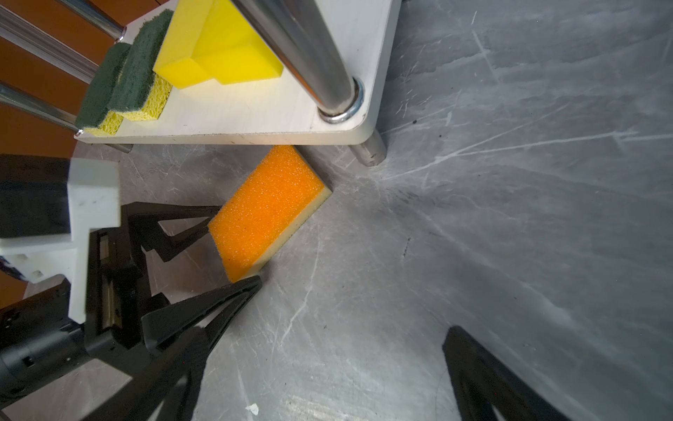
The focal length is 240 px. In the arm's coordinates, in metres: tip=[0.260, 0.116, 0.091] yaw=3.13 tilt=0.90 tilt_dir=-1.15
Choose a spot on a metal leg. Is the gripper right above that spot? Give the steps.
Metal leg: pixel (370, 151)
Spot straight below the gripper: (381, 317)
Gap right in the picture ~ 0.006 m (measured in the arm's xy plane; from this camera angle, the point appears left of the landing spot)
Gap up in the picture ~ 0.108 m
Picture right, in the arm's axes = (cos(yaw), sin(yaw)) = (cos(3.13), sin(3.13)) = (-1.000, 0.012)
Picture up, in the arm's axes = (-sin(yaw), cos(yaw)) = (-0.012, -1.000)
Move = gap right * picture right + gap up * picture up = 0.006 * (-1.000, 0.012) + 0.108 * (-0.012, -1.000) = (-0.007, -0.108) m
New position = tip + move = (0.260, 0.116) + (-0.007, -0.108) = (0.253, 0.008) m
Length of the move = sqrt((-0.007)**2 + (-0.108)**2) = 0.108 m
Lined up (within 0.02 m)? 0.108 >= 0.02, so no
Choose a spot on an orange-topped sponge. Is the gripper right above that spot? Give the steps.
Orange-topped sponge: pixel (284, 192)
Spot straight below the gripper: (381, 317)
Gap right in the picture ~ -0.073 m
Gap up in the picture ~ 0.092 m
Picture right, in the arm's axes = (cos(yaw), sin(yaw)) = (cos(3.13), sin(3.13)) = (-1.000, 0.012)
Picture up, in the arm's axes = (-sin(yaw), cos(yaw)) = (-0.012, -1.000)
Move = gap right * picture right + gap up * picture up = -0.073 * (-1.000, 0.012) + 0.092 * (-0.012, -1.000) = (0.072, -0.093) m
New position = tip + move = (0.260, 0.116) + (0.072, -0.093) = (0.332, 0.023) m
Length of the move = sqrt(0.072**2 + (-0.093)**2) = 0.118 m
Lined up (within 0.02 m)? 0.118 >= 0.02, so no
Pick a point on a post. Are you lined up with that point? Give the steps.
Post: pixel (288, 22)
Spot straight below the gripper: (381, 317)
Gap right in the picture ~ 0.005 m (measured in the arm's xy plane; from this camera angle, the point appears left of the landing spot)
Gap up in the picture ~ 0.111 m
Picture right, in the arm's axes = (cos(yaw), sin(yaw)) = (cos(3.13), sin(3.13)) = (-1.000, 0.012)
Picture up, in the arm's axes = (-sin(yaw), cos(yaw)) = (-0.012, -1.000)
Move = gap right * picture right + gap up * picture up = 0.005 * (-1.000, 0.012) + 0.111 * (-0.012, -1.000) = (-0.006, -0.111) m
New position = tip + move = (0.260, 0.116) + (-0.006, -0.111) = (0.254, 0.005) m
Length of the move = sqrt((-0.006)**2 + (-0.111)**2) = 0.111 m
Lined up (within 0.02 m)? 0.111 >= 0.02, so no
